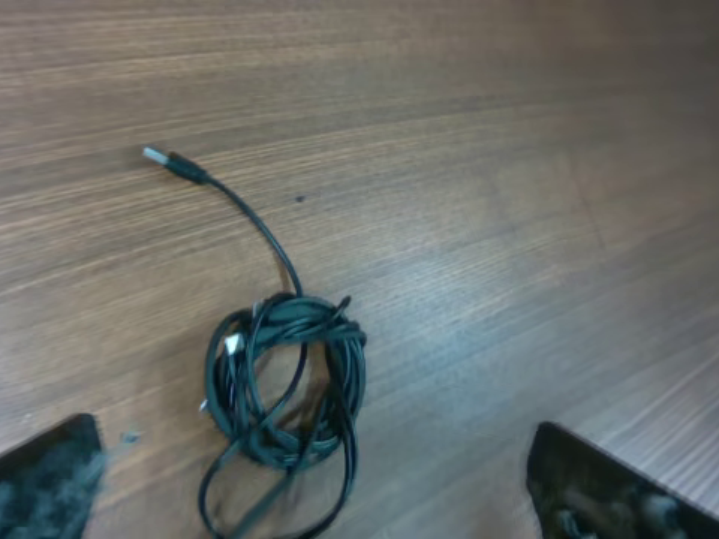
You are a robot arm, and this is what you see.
For pixel x=147, y=493 and pixel x=304, y=373, which is farther from the camera? Answer in a sentence.
Answer:
Between pixel x=304, y=373 and pixel x=147, y=493, the one that lies farther from the camera is pixel x=304, y=373.
What is the distance between pixel x=526, y=357 and pixel x=304, y=373, measured point to point? Answer in a sentence.
Answer:
The straight-line distance between pixel x=526, y=357 and pixel x=304, y=373 is 6.7 inches.
Say the depth of pixel x=566, y=517. Answer in a sentence.
Answer:
The camera sees pixel x=566, y=517 at a depth of 3.4 inches.
Need the closer of pixel x=526, y=357 and pixel x=190, y=378 to the camera. Answer in a sentence.
Answer:
In the comparison between pixel x=526, y=357 and pixel x=190, y=378, the closer to the camera is pixel x=190, y=378.
Answer this for the image: pixel x=225, y=71 closer to the camera than pixel x=75, y=116? Write 1 for yes and 0 for no.
Answer:
0
